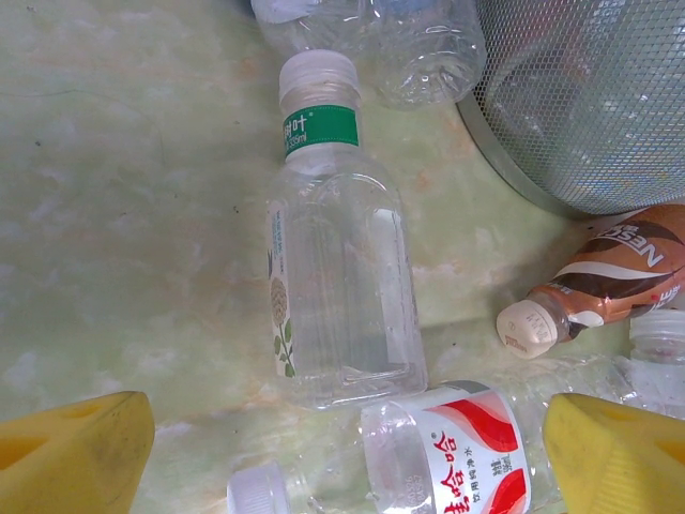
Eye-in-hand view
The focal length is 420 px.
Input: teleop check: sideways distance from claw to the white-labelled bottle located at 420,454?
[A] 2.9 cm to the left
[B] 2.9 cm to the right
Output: B
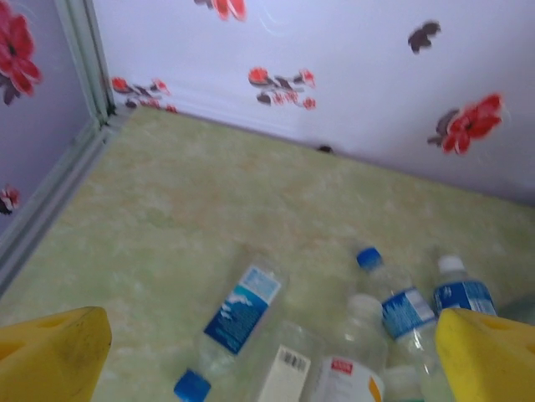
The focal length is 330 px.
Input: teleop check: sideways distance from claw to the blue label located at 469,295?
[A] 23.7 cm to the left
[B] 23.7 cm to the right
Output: B
